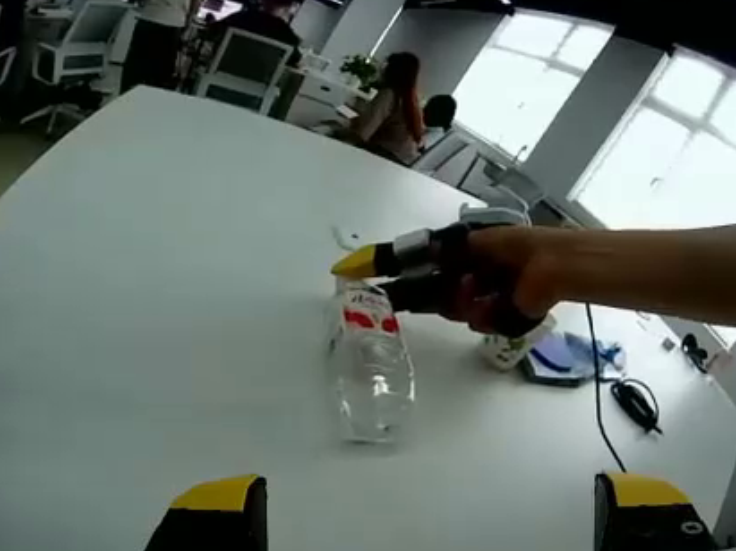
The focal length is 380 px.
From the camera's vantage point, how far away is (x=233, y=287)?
13.23 inches

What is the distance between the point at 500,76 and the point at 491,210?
4379 millimetres

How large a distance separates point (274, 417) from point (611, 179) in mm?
3122

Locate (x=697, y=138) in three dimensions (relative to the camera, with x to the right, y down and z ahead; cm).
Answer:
(233.6, -112.2, 184.9)

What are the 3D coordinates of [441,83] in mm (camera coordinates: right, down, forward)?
(910, -2700, 4699)

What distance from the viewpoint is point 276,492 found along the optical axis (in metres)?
0.195

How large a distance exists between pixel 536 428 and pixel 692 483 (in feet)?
1.294

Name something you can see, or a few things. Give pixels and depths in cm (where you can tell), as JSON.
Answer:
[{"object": "table", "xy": [117, 299], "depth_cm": 25.5}, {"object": "black cable", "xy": [615, 398]}]

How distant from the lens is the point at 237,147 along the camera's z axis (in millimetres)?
640

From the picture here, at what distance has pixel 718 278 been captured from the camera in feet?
0.571

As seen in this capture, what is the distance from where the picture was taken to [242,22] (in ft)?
6.383

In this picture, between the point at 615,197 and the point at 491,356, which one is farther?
the point at 615,197

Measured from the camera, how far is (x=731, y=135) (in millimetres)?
1599

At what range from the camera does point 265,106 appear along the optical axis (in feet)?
7.557

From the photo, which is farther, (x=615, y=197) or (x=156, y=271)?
(x=615, y=197)

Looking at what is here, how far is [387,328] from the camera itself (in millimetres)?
294

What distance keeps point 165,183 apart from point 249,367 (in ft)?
0.991

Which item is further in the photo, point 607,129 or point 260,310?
point 607,129
